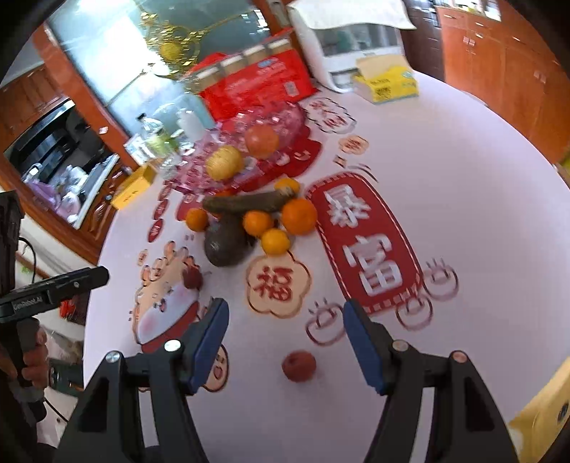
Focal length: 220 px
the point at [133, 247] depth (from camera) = 433 millimetres.
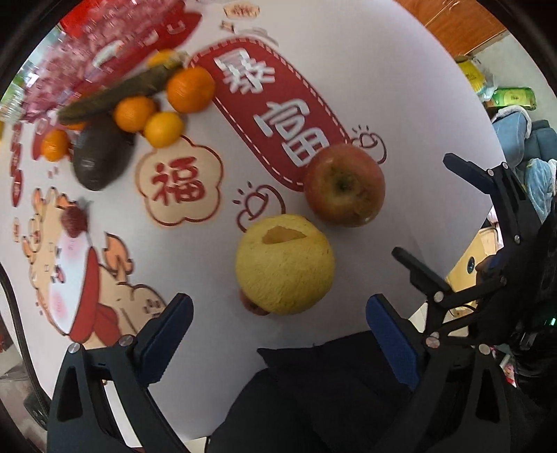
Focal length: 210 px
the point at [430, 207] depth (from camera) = 207 millimetres.
